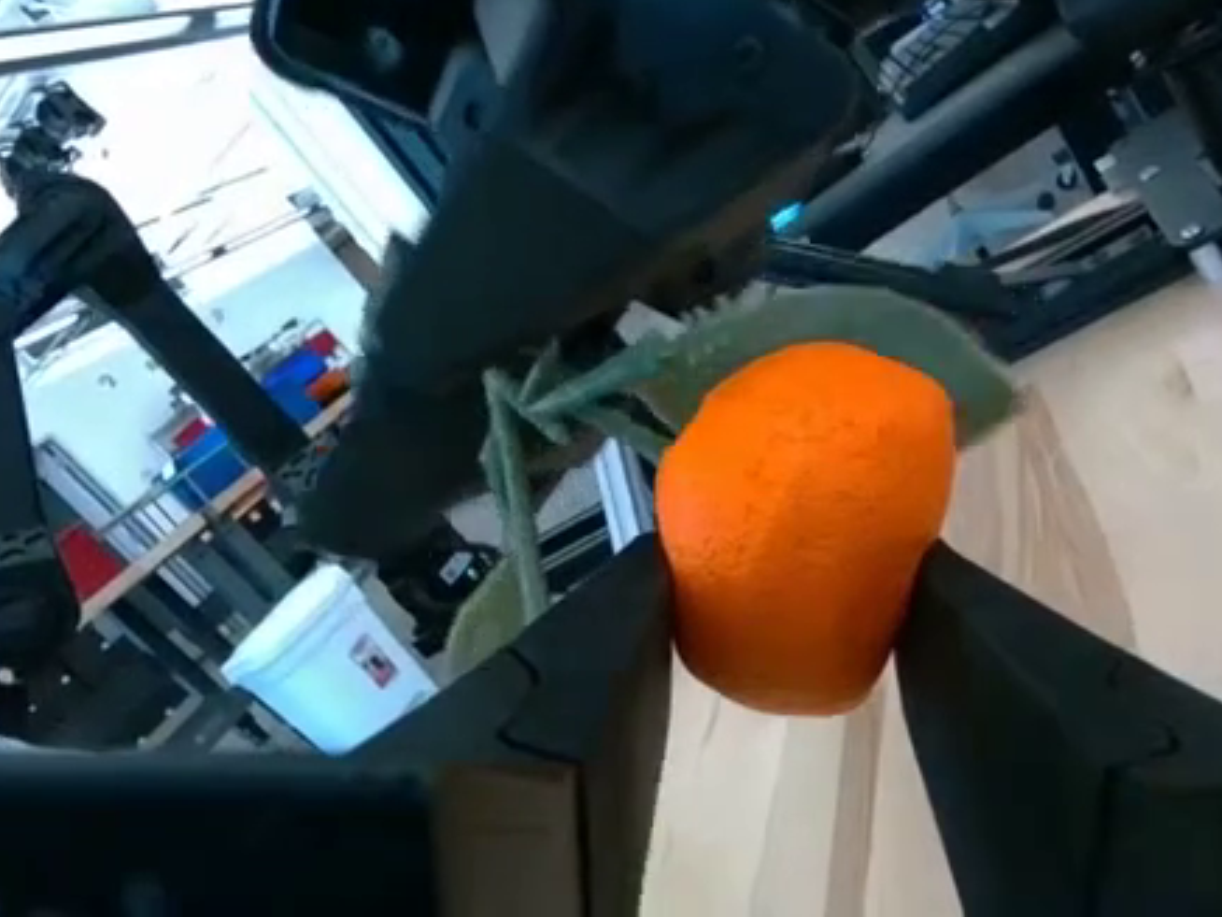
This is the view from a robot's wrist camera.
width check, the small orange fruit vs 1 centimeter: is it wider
Yes.
